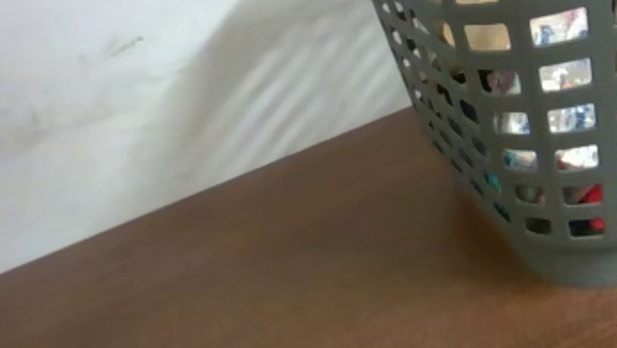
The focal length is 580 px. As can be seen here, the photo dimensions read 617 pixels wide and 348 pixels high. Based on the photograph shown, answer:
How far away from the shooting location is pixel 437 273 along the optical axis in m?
0.386

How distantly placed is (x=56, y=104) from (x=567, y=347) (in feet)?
1.634

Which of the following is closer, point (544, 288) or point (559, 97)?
point (559, 97)

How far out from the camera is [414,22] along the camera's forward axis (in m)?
0.337

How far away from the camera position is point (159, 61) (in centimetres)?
58.1

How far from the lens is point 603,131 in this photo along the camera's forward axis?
26.2 cm

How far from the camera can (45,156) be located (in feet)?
1.938

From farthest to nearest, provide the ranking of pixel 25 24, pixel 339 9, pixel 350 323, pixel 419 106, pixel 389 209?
pixel 339 9
pixel 25 24
pixel 389 209
pixel 419 106
pixel 350 323

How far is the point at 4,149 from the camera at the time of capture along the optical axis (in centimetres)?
57.9

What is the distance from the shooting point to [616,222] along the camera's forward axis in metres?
0.293

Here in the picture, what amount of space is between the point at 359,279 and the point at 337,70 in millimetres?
281

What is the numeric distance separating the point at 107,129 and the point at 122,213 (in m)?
0.094

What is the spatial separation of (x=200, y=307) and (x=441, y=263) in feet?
0.610

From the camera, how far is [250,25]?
23.10 inches

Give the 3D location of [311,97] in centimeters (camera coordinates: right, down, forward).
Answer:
(0.4, -8.2, 62.7)

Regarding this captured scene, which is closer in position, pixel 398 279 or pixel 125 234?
pixel 398 279

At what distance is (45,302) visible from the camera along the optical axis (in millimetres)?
535

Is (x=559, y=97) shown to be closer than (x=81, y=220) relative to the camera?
Yes

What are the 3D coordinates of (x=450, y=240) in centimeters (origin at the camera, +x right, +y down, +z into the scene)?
(10.3, 4.8, 41.5)

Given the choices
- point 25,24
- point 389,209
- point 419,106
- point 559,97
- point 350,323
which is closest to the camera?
point 559,97

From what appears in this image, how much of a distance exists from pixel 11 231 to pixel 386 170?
0.393m

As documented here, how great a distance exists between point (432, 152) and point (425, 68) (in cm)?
18.9

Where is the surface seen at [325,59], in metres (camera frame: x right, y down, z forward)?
(0.019, -0.120, 0.615)
